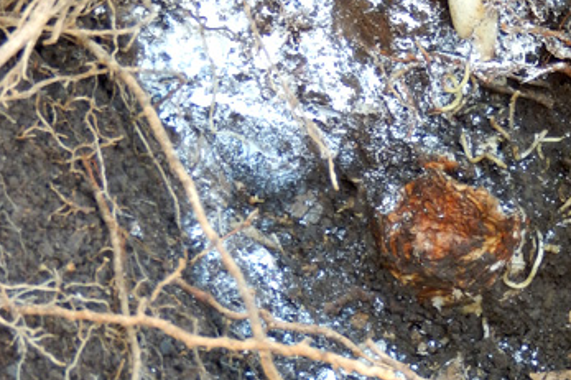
Q: 1000 millimeters: is the brown tuber farther than that from the camera? (yes/no)
A: no
Q: I'd like the distance from the camera to pixel (x=104, y=257). Roughly is fine.
A: 365 millimeters
Q: Looking at this photo, what's the depth of pixel (x=413, y=163)? Roughly is fine.
A: 420 millimeters
Q: What distance is pixel (x=525, y=170) from the camera at? Roughly is fine.
A: 430 millimeters
Q: how far pixel (x=525, y=170) from the brown tuber @ (x=446, y=237)
Roughly is fine.
A: 36 millimeters
